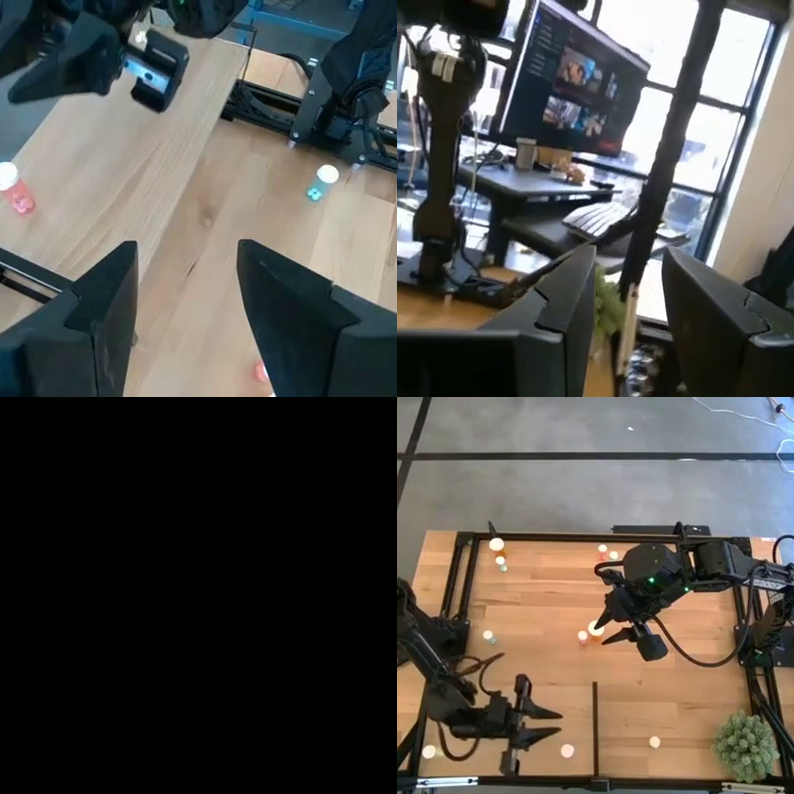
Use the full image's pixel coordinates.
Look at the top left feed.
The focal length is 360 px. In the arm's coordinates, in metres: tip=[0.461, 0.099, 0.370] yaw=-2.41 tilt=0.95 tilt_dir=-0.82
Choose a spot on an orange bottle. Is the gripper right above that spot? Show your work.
Orange bottle: pixel (12, 188)
Spot straight below the gripper: (172, 386)
Error right in the image ~ -0.153 m
Error up in the image ~ 0.150 m
Image right, in the arm's axes = (cos(yaw), sin(yaw)) = (cos(-2.41), sin(-2.41)) = (-0.744, -0.668)
Image up, in the arm's axes = (-sin(yaw), cos(yaw)) = (0.668, -0.744)
Move = error right * image right + error up * image up = -0.153 * (-0.744, -0.668) + 0.150 * (0.668, -0.744) = (0.214, -0.009) m
New position = tip + move = (0.461, 0.099) + (0.214, -0.009) = (0.675, 0.090) m
Length of the move = sqrt(0.214**2 + (-0.009)**2) = 0.214 m
Lined up (within 0.02 m)? 0.214 >= 0.02, so no
